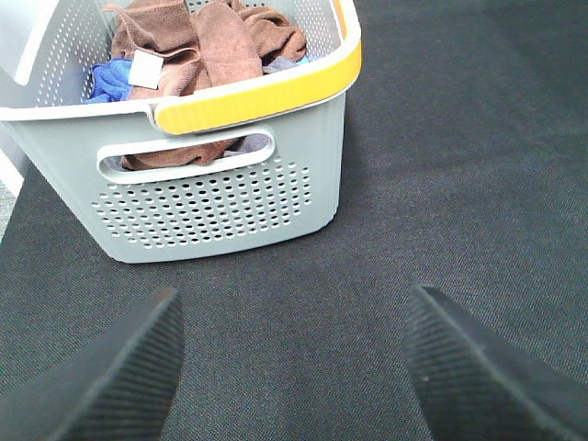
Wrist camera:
Question: In terms of depth, which comes first from the camera: the grey basket at x=220, y=202 or the reddish-brown towel at x=216, y=40?
Answer: grey basket

Question: I want to know how far the spot at pixel x=163, y=282 is from the camera. In mm, please.
Answer: 413

Question: What's the depth of the spot at pixel x=549, y=186 in this frame (mm)?
Answer: 453

Question: I want to know how far the blue cloth at x=107, y=80 is from the camera. In mm, please.
Answer: 484

